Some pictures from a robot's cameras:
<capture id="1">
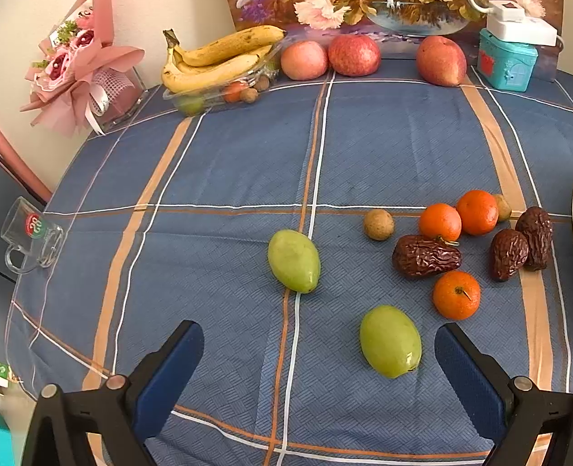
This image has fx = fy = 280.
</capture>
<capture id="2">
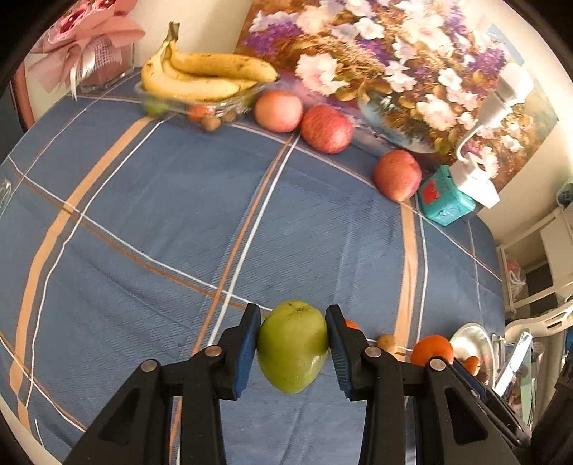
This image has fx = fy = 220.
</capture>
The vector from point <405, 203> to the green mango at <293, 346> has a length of 31.6 centimetres.
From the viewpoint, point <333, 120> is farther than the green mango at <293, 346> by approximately 16.9 centimetres.
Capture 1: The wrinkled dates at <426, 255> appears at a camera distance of 17.7 centimetres.
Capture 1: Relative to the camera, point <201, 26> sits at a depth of 43.1 centimetres.
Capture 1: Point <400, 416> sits 14.8 centimetres from the camera.
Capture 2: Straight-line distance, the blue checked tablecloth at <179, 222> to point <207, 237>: 3.4 centimetres.
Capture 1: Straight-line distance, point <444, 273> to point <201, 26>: 59.2 centimetres.
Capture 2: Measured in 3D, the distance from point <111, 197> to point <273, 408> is 27.1 centimetres.
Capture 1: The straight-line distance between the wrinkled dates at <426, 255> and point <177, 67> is 45.8 centimetres.
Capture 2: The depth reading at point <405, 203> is 31.6 centimetres.
